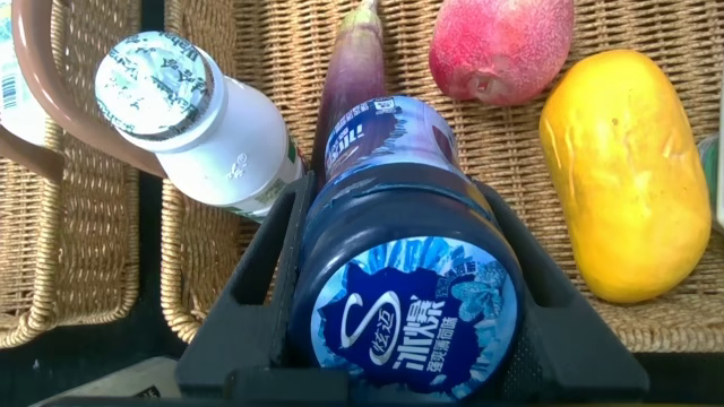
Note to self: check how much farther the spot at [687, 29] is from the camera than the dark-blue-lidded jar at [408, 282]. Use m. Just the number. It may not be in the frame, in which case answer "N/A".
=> 0.139
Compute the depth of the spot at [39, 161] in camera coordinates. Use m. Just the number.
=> 0.188
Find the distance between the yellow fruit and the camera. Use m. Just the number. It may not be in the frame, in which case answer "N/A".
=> 0.159
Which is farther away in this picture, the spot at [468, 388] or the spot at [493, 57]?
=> spot at [493, 57]
